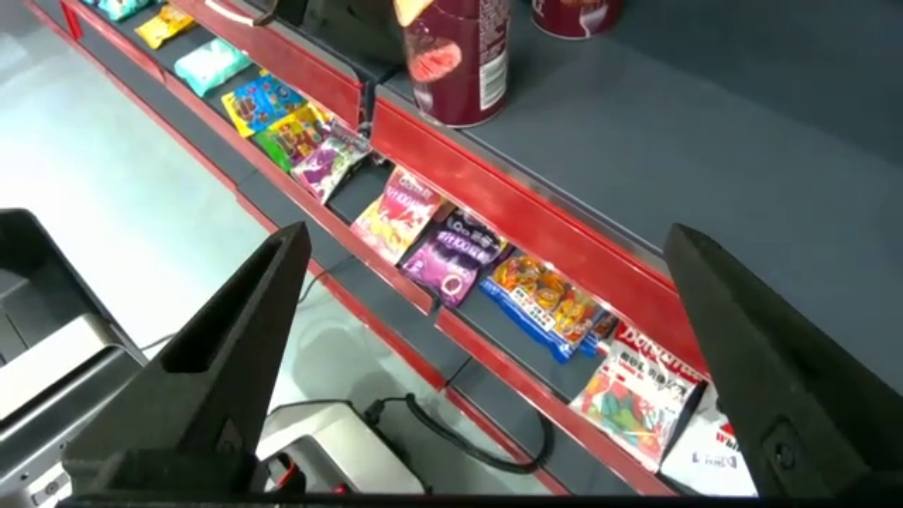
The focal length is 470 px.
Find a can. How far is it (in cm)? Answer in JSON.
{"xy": [456, 28], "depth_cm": 23.8}
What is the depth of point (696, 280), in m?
0.110
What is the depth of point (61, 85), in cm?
178.0
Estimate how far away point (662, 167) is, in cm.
28.1
